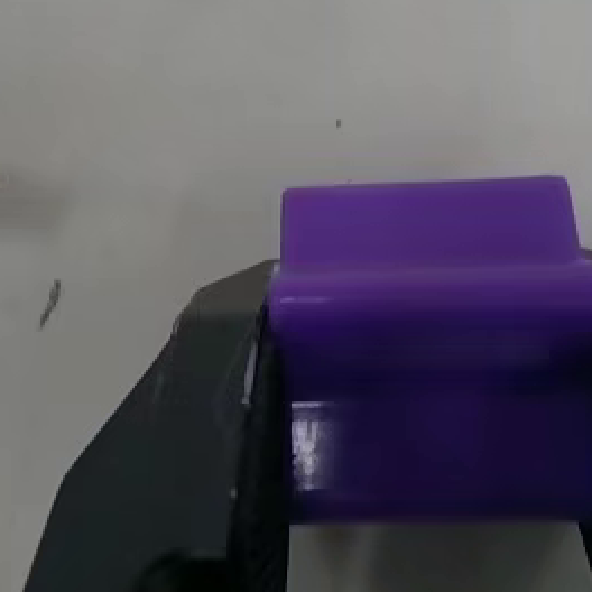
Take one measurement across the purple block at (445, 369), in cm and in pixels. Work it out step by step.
Physical size ≈ 3.1 cm
Opposite edges: (443, 185), (447, 519)
Size in the image = √((447 − 443)² + (519 − 185)²) = 334 px
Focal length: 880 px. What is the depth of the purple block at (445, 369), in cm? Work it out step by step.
Distance from the camera = focal length × physical size ÷ size in the image = 880 × 3.1 ÷ 334 = 8.2 cm
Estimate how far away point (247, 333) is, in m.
0.07
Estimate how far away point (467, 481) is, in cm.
7.6
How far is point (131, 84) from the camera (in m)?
0.12
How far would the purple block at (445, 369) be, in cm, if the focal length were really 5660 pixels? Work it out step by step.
Distance from the camera = focal length × physical size ÷ size in the image = 5660 × 3.1 ÷ 334 = 52.5 cm
